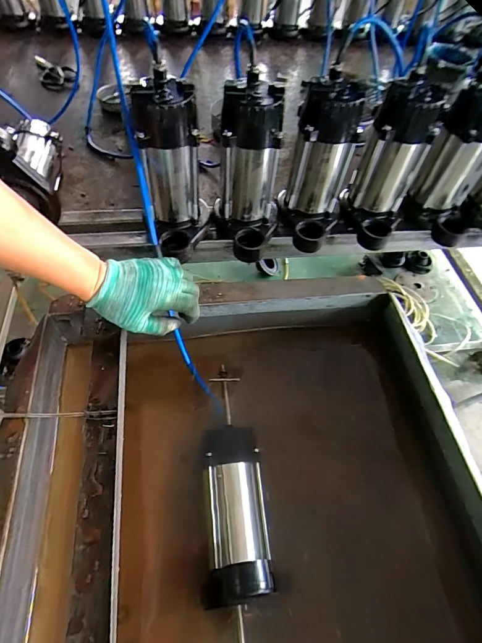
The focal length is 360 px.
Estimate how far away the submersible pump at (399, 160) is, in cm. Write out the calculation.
Edge pixels: (426, 80), (358, 243)
Physical size ≈ 30.5 cm
Apparent size = √((426 - 358)² + (243 - 80)²) = 177 px
Depth = focal length · physical size / apparent size = 360 · 30.5 / 177 = 62.0 cm
